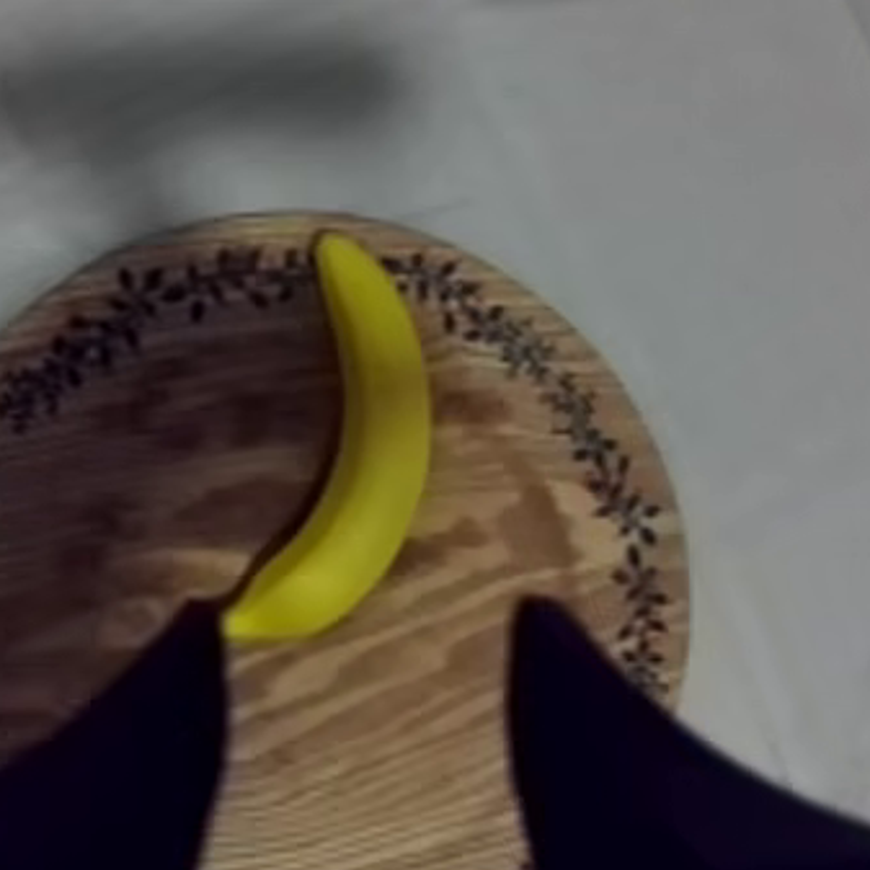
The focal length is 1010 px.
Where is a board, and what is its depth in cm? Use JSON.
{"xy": [109, 509], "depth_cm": 34.4}
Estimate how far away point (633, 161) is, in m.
0.396
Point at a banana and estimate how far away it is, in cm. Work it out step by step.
Pixel: (378, 458)
Edge pixels: (305, 637), (391, 278)
Apparent span = √((391 − 305)² + (637 − 278)²) = 369 px
Real span ≈ 12.6 cm
Depth = focal length × real span / apparent span = 1010 × 12.6 / 369 = 34.5 cm
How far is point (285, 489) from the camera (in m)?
0.360
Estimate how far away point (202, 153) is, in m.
0.354
